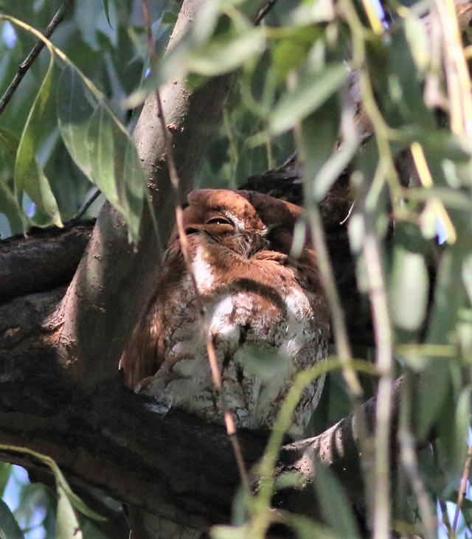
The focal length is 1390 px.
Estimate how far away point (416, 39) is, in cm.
62.7
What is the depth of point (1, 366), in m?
0.891
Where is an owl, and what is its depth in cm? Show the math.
Position in the image: (235, 313)
Edge pixels: (213, 421), (255, 193)
Size in the image = sqrt((255 - 213)^2 + (421 - 193)^2) = 232 px
True size ≈ 17.6 cm
Depth = focal length * true size / size in the image = 1390 * 17.6 / 232 = 105.4 cm
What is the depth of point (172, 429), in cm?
93.2
